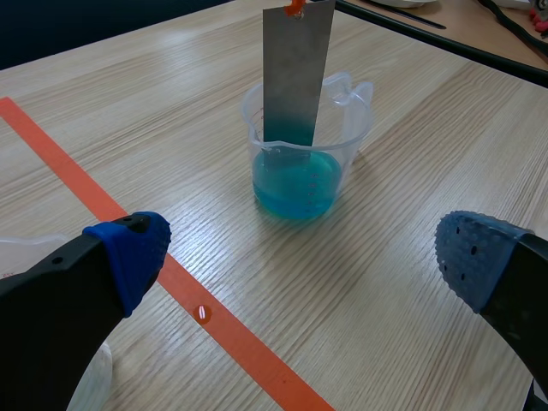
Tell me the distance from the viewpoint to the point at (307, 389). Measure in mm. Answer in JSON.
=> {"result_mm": 201}
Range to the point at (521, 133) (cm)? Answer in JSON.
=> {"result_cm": 39.1}
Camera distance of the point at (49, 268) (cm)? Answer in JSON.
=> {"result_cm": 7.0}
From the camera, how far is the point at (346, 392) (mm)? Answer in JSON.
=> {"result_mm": 201}
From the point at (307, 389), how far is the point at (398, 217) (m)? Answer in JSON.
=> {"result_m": 0.164}
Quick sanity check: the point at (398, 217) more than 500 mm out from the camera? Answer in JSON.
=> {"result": false}
